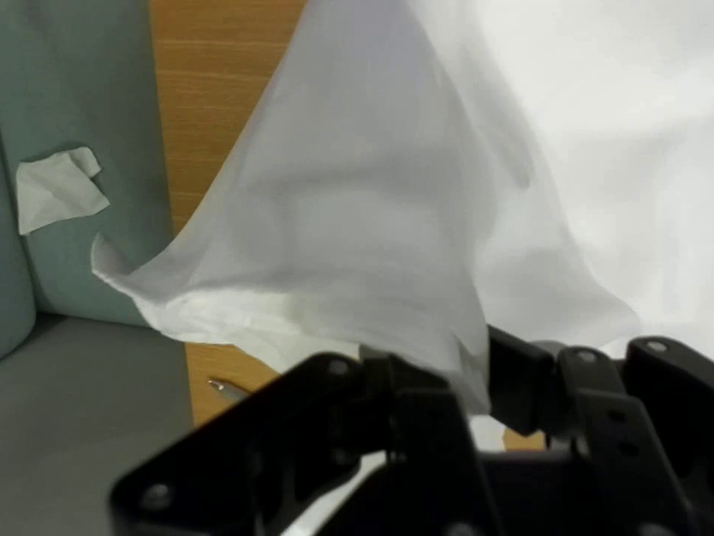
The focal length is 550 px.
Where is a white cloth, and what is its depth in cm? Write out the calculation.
Pixel: (59, 194)
Endpoints: (48, 157), (65, 219)
Size in the image = √((65 − 48)² + (219 − 157)²) = 64 px
Actual size ≈ 10.6 cm
Distance from the camera = focal length × actual size / size in the image = 550 × 10.6 / 64 = 91.1 cm
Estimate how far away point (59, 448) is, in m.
0.826
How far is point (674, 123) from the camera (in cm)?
35.8
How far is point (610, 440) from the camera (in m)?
0.087
